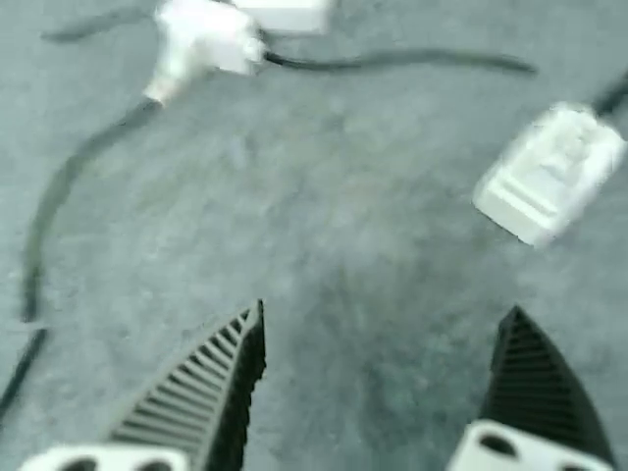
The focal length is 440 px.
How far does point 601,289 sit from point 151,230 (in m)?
0.186

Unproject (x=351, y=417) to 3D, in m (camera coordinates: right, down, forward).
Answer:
(0.014, 0.063, 0.155)

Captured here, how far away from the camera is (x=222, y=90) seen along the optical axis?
238mm

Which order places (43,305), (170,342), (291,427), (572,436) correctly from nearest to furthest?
(572,436) < (291,427) < (170,342) < (43,305)

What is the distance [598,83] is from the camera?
186mm

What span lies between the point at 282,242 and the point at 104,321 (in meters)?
0.086

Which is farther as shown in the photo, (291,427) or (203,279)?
(203,279)

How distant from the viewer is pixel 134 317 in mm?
192

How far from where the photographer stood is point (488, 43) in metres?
0.209

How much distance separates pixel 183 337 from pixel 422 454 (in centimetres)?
10.1

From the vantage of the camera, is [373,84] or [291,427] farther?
[373,84]

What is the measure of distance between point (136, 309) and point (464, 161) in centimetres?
15.4

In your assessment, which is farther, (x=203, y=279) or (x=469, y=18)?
(x=469, y=18)

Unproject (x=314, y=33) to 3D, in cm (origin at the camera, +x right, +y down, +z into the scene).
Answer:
(0.1, -11.0, 24.0)

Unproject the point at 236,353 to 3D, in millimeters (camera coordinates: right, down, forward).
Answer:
(-17, 27, 100)

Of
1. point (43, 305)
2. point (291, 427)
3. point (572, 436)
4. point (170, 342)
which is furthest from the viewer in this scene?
point (43, 305)

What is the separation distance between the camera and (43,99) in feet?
0.894

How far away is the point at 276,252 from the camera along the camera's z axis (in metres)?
0.189

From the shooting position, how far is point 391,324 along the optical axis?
165 millimetres

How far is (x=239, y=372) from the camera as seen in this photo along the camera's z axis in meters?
0.097

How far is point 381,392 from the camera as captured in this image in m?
0.156

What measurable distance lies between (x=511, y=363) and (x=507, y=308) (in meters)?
0.070

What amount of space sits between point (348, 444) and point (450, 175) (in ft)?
0.366
